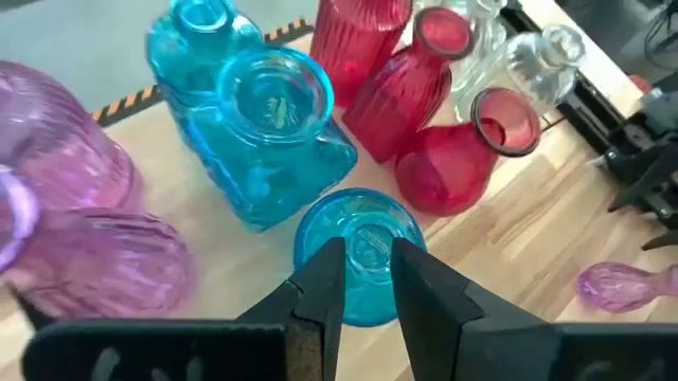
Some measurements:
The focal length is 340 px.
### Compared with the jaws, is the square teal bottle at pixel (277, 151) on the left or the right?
Left.

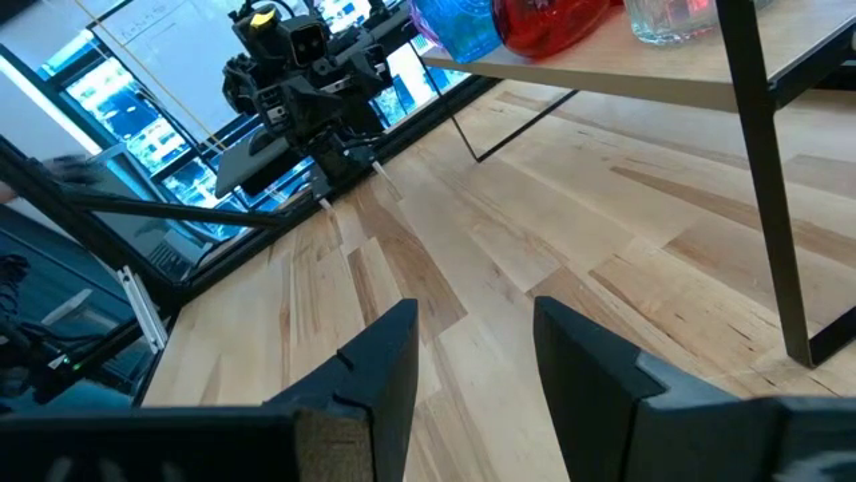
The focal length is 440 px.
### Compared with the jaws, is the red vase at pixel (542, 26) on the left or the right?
Right.

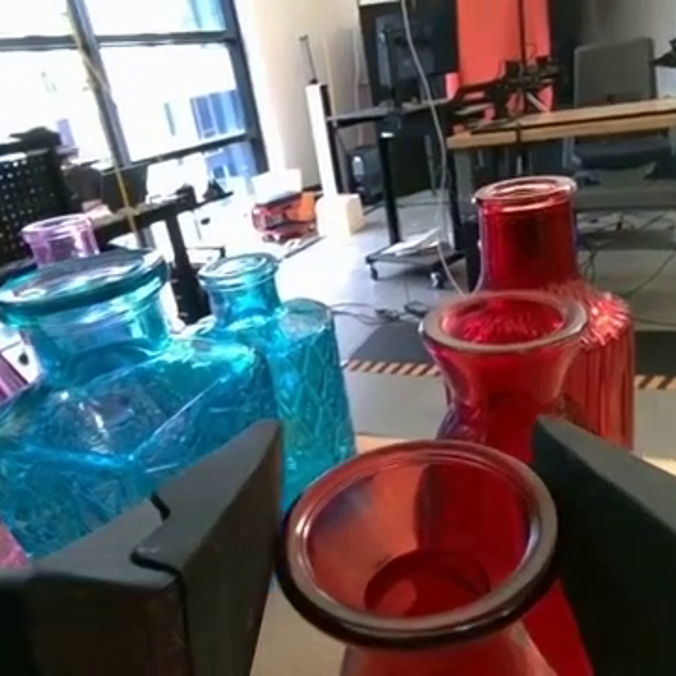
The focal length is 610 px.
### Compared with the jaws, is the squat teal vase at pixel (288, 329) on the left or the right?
Left.

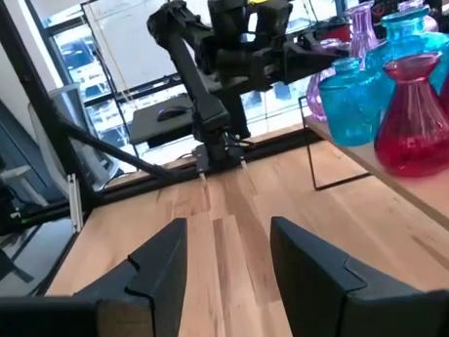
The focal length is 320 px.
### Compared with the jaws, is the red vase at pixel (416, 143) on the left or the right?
Right.

